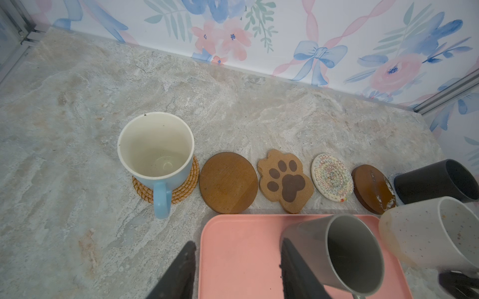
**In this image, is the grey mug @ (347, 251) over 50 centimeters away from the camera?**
no

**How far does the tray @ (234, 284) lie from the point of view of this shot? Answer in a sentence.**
Relative to the camera, the tray @ (234, 284) sits at a depth of 25.0 centimeters.

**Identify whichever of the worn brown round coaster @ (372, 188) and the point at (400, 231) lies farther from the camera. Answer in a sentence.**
When the worn brown round coaster @ (372, 188) and the point at (400, 231) are compared by camera distance, the farther is the worn brown round coaster @ (372, 188).

